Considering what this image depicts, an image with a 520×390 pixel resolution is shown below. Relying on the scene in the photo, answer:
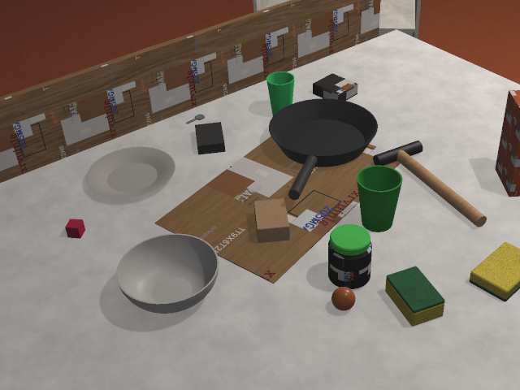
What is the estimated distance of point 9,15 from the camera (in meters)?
4.453

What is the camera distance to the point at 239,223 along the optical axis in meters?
1.402

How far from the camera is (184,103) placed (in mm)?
1858

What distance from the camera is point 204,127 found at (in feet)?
5.416

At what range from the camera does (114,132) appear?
177.4cm

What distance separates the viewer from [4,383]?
1124 mm

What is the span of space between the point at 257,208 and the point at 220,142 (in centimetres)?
27.1

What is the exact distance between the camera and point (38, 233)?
141.6 cm

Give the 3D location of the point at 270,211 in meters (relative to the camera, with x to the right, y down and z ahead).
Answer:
(0.021, 0.032, 1.372)

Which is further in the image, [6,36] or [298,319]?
[6,36]

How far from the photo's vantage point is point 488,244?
1.317 m

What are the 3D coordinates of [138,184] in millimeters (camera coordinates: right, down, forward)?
(-258, -23, 1524)

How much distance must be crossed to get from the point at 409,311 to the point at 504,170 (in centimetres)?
44.7

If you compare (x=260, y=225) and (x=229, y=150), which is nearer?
(x=260, y=225)

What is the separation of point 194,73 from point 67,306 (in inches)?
30.99

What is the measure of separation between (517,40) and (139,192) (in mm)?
2939

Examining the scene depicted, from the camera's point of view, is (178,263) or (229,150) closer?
(178,263)
